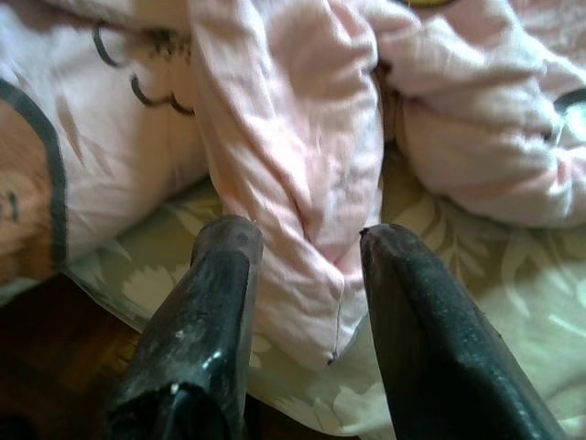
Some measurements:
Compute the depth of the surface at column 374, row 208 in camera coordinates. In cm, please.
It's roughly 19.0 centimeters from the lens.
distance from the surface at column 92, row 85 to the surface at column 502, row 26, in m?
0.225 meters or so.
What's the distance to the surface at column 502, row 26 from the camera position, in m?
I'd estimate 0.180 meters.
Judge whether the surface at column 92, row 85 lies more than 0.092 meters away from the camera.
Yes.
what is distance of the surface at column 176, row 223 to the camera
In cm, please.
Somewhere near 22.7 centimeters.
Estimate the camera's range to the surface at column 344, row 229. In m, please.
0.176 meters from the camera.
